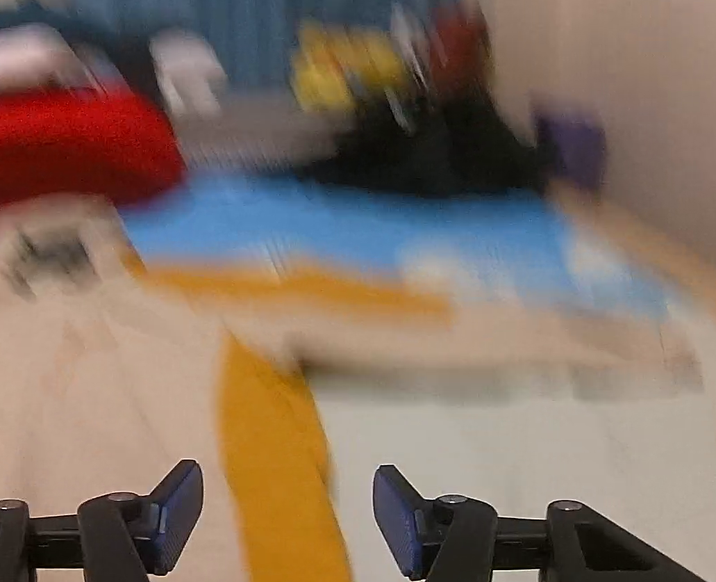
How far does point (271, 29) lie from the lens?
6.371 feet

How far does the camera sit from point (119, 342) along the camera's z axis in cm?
49.9

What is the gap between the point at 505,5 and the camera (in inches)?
56.67

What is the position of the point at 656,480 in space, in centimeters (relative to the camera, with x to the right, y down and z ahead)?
(25.6, 14.6, 36.3)

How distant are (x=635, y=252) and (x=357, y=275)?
1.684ft

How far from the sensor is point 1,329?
0.50m

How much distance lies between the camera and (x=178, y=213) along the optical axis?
941mm

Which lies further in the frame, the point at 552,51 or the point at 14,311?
the point at 552,51

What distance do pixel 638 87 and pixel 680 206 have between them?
1.160ft

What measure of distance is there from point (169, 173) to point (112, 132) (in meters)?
0.15

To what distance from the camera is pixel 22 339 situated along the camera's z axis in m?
0.49

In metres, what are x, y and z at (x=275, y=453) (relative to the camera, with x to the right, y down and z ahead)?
(-0.058, 0.116, 0.358)

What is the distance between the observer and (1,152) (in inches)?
31.02

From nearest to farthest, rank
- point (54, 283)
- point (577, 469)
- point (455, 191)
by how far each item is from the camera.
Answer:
point (577, 469), point (54, 283), point (455, 191)

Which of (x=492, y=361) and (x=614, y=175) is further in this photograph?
(x=614, y=175)

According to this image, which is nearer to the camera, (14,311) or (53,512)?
(53,512)

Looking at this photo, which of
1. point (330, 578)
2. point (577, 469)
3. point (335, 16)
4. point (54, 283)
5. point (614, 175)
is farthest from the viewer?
point (335, 16)

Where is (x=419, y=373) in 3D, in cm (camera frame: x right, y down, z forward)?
(5.9, 7.8, 49.5)

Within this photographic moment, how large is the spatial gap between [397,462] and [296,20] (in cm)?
203.4

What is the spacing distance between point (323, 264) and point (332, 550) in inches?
19.24

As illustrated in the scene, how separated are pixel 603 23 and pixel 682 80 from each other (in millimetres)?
357

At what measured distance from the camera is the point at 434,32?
1.59 m

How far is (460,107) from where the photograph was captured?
1074 mm
